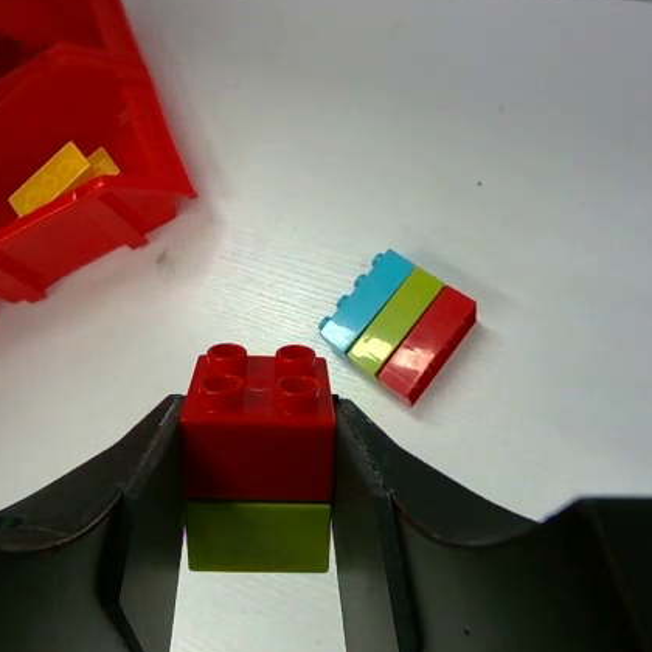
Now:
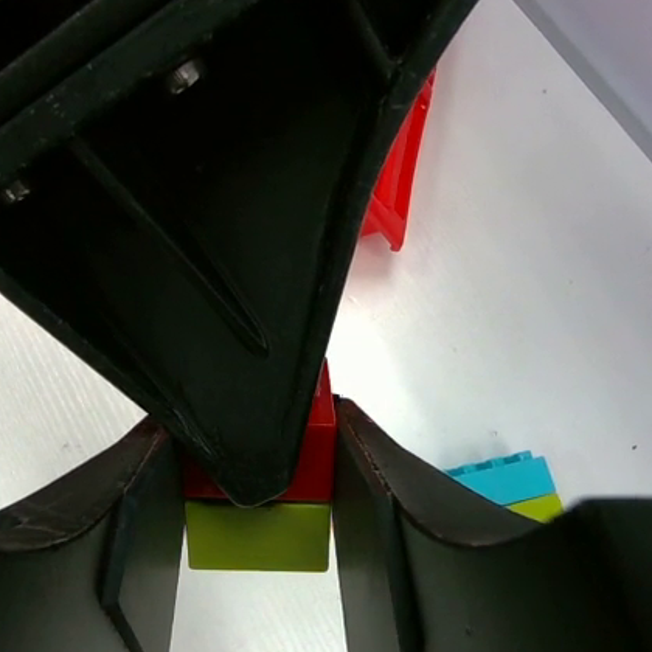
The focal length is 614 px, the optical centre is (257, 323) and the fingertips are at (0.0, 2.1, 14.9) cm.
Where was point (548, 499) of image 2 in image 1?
[413, 279]
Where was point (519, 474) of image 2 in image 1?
[380, 273]
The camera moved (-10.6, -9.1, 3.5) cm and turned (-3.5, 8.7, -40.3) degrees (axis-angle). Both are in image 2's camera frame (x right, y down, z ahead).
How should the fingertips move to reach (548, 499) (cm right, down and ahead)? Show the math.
Same point in image 1: (413, 279)
Lens distortion: small
Without the rotation = (413, 279) rotated by (3.5, -8.7, 40.3) degrees = (328, 324)
Disparity in x = 328 - 548 = -220 px
Pixels from centre = 328 - 257 = 71 px
Depth = (focal length * move right - pixels from centre * move ahead) / disparity = (614 * (-10.6) - 71 * 3.5) / (-220) = (-6508.4 - 248.5) / (-220) = -6756.9 / (-220) = 30.7 cm
Right of the camera ≈ 14.7 cm
Down from the camera ≈ 8.9 cm
Offset = (right, down, depth) - fingertips = (14.7, 8.9, 30.7) - (0.0, 2.1, 14.9) = (14.7, 6.8, 15.8) cm
Is that point where the fingertips would close? no
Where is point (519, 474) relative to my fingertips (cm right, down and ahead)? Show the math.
Same point in image 1: (380, 273)
Lens distortion: small
Without the rotation = (380, 273) rotated by (3.5, -8.7, 40.3) degrees = (308, 298)
Disparity in x = 308 - 519 = -211 px
Pixels from centre = 308 - 257 = 51 px
Depth = (focal length * move right - pixels from centre * move ahead) / disparity = (614 * (-10.6) - 51 * 3.5) / (-211) = (-6508.4 - 178.5) / (-211) = -6686.9 / (-211) = 31.7 cm
Right of the camera ≈ 13.7 cm
Down from the camera ≈ 7.8 cm
Offset = (right, down, depth) - fingertips = (13.7, 7.8, 31.7) - (0.0, 2.1, 14.9) = (13.7, 5.7, 16.8) cm
Is that point where the fingertips would close? no
